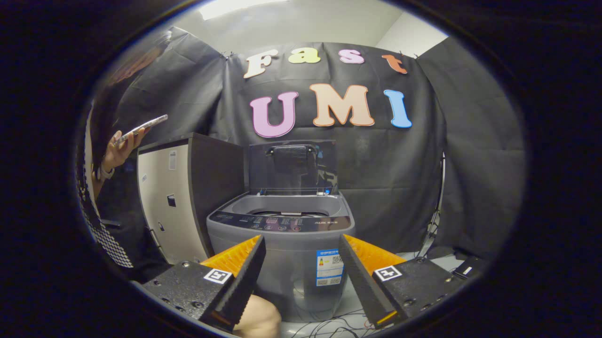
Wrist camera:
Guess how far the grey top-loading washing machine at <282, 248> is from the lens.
Maybe 26.1 cm.

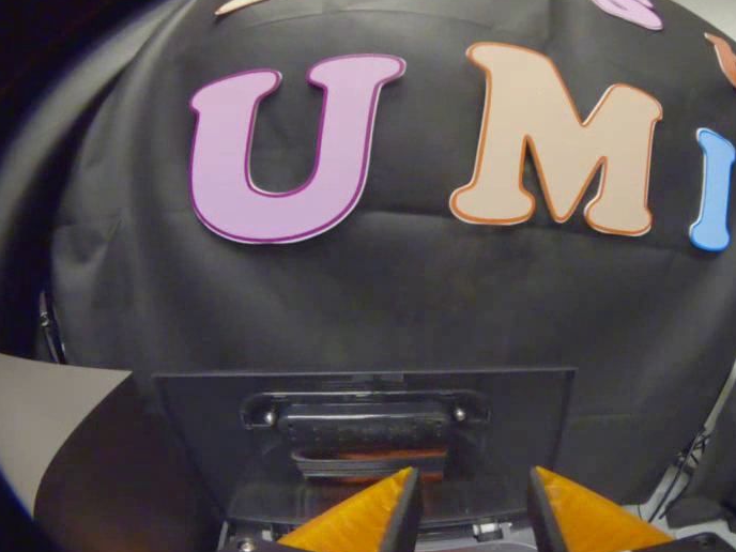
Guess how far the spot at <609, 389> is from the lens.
Maybe 45.2 cm.

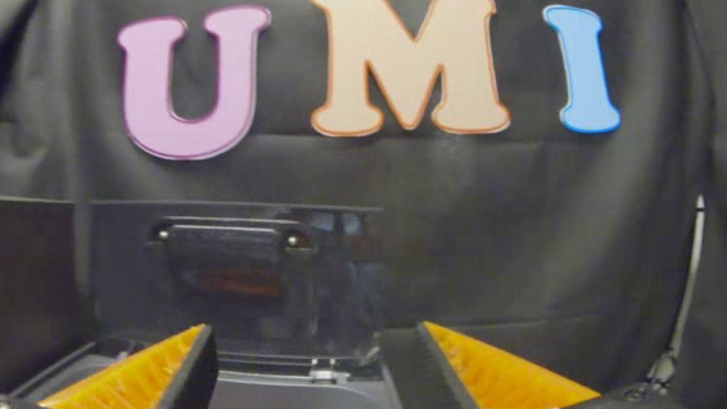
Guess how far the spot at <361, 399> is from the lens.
Maybe 39.6 cm.

